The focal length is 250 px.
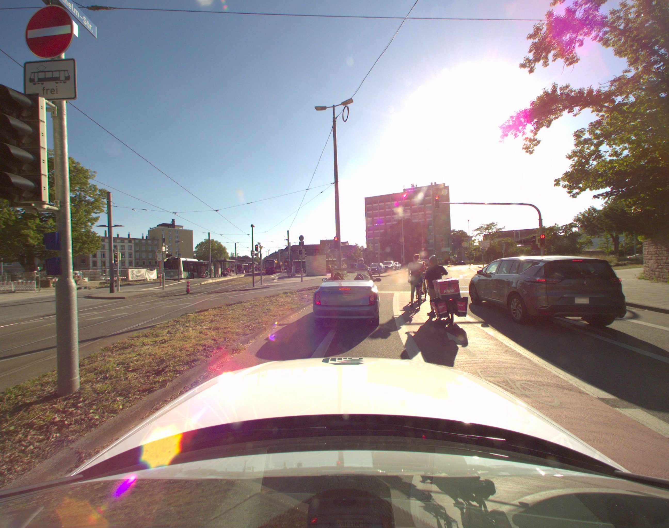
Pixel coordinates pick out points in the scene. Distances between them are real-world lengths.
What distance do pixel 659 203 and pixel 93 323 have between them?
74.7ft

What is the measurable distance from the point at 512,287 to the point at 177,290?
72.3 ft

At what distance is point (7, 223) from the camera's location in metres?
34.3

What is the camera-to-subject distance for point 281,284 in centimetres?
2161

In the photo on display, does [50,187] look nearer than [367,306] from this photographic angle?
Yes

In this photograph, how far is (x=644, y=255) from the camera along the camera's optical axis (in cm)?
1578

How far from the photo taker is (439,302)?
20.1 feet

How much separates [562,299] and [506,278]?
4.90ft

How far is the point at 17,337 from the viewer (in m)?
6.27

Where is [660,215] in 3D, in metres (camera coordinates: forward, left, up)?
(12.94, -16.59, 2.41)

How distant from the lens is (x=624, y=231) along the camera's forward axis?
14.3m

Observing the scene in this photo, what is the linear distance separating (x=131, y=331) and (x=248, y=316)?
2821 mm

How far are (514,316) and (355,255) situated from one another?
4778 cm

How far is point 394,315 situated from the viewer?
7234 mm

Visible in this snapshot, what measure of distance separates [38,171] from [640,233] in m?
22.1

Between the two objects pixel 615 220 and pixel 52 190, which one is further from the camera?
pixel 615 220

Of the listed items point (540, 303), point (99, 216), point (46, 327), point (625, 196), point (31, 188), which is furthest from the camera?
point (99, 216)

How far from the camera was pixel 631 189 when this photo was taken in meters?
12.2

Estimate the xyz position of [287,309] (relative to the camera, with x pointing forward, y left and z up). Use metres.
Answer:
(7.95, 1.65, -1.47)

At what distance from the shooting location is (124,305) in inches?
463

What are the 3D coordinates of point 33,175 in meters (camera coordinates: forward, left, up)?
(2.56, 3.13, 0.88)

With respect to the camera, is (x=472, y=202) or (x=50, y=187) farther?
(x=472, y=202)

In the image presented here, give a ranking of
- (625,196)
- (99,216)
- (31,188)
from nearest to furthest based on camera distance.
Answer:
(31,188) → (625,196) → (99,216)
